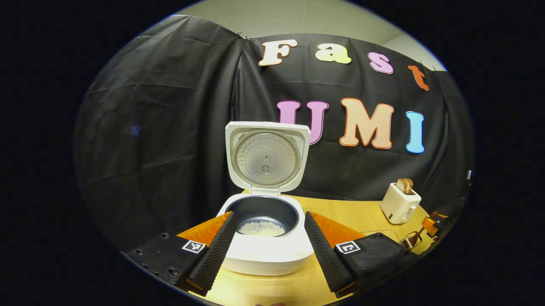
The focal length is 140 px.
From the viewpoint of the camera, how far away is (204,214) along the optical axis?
2.179 ft

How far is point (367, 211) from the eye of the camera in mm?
476

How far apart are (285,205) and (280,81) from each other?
0.753 m

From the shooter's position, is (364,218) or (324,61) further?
(324,61)

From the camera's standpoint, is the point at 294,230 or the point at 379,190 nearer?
the point at 294,230

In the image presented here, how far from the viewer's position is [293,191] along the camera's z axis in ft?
2.654

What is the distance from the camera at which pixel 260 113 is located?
79.0 centimetres

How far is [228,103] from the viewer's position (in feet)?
2.416

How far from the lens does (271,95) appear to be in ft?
2.490

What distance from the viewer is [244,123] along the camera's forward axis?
342 mm

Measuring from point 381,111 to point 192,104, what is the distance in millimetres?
966

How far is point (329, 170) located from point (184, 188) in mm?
762

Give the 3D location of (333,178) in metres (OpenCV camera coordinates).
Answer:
(0.355, 0.152, 0.713)

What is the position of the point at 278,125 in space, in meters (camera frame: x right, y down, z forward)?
(0.018, -0.084, 0.331)

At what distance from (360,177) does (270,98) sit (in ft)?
2.481

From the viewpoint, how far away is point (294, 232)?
10.13 inches

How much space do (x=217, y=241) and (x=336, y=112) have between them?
743mm

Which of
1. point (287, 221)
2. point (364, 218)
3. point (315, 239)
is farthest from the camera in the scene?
point (364, 218)

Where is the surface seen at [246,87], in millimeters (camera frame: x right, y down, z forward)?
(-158, -491, 755)

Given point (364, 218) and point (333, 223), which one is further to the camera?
point (364, 218)

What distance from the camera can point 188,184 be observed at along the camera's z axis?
0.548 m

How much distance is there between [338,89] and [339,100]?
0.076m

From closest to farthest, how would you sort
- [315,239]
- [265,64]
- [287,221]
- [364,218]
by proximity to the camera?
1. [315,239]
2. [287,221]
3. [364,218]
4. [265,64]
